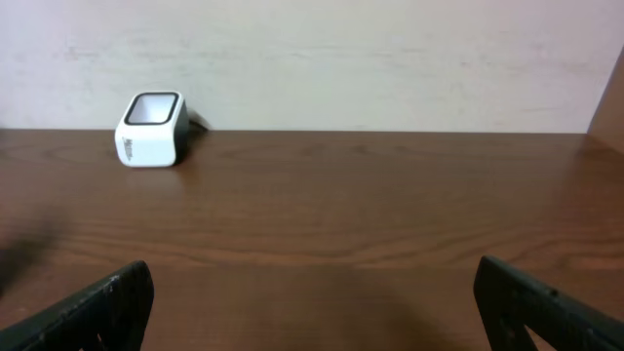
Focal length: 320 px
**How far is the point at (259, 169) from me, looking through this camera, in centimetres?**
I'd say 47.7cm.

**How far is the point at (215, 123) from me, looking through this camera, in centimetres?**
I'd say 59.3cm.

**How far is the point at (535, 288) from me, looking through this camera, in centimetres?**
I'd say 7.3cm.

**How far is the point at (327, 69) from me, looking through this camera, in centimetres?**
I'd say 53.6cm.

